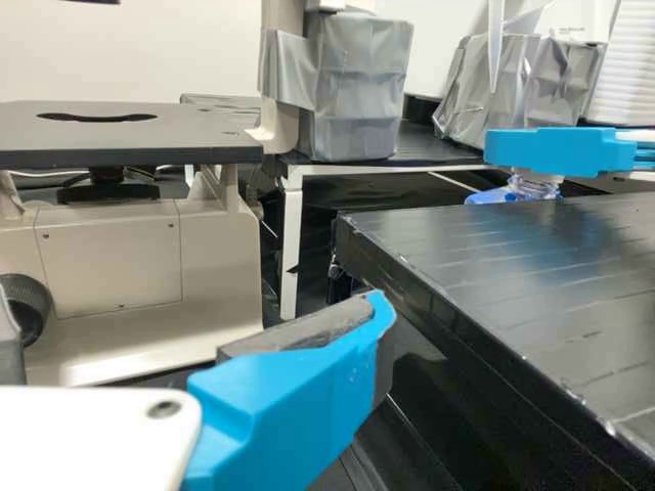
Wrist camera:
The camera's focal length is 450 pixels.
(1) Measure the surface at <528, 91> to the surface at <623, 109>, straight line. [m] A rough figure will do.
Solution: 0.11
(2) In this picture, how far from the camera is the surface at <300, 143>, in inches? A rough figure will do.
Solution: 15
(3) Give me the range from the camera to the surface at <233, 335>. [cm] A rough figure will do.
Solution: 38
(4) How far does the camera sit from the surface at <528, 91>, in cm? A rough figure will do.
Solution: 41
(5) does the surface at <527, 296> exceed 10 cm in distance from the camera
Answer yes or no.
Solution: Yes.
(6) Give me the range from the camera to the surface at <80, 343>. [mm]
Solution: 322
